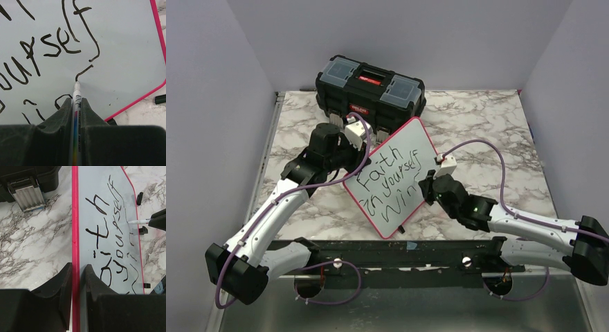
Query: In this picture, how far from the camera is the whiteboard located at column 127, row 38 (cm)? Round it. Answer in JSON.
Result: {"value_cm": 17}
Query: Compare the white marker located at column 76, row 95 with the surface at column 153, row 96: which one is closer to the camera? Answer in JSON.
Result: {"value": "white marker located at column 76, row 95"}
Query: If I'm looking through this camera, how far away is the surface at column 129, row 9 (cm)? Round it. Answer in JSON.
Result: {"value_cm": 15}
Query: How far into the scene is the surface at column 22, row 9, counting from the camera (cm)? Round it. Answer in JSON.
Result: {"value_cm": 14}
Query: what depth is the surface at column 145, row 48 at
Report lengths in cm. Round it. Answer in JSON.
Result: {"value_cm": 19}
